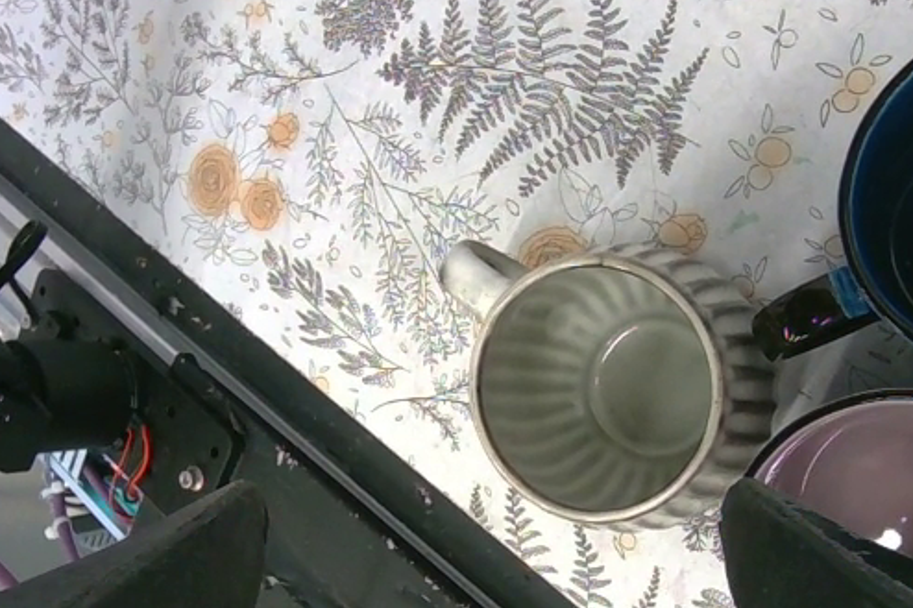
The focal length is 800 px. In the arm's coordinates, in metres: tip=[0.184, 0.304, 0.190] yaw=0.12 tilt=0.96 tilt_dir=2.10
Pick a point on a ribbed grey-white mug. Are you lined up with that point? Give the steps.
Ribbed grey-white mug: pixel (612, 390)
Going straight down, the gripper lands at: (733, 437)
Error right in the image ≈ -0.047 m
Error up in the image ≈ 0.018 m
Image right, in the arm's axes = (cos(yaw), sin(yaw)) = (cos(0.12), sin(0.12)) = (0.993, 0.120)
Image up, in the arm's axes = (-sin(yaw), cos(yaw)) = (-0.120, 0.993)
Move = error right · image right + error up · image up = -0.047 · (0.993, 0.120) + 0.018 · (-0.120, 0.993) = (-0.049, 0.012) m
Target = tip + move = (0.184, 0.304) + (-0.049, 0.012) = (0.135, 0.316) m
Length of the move = √((-0.049)² + 0.012²) = 0.050 m
Lined up (within 0.02 m)? 0.050 ≥ 0.02, so no
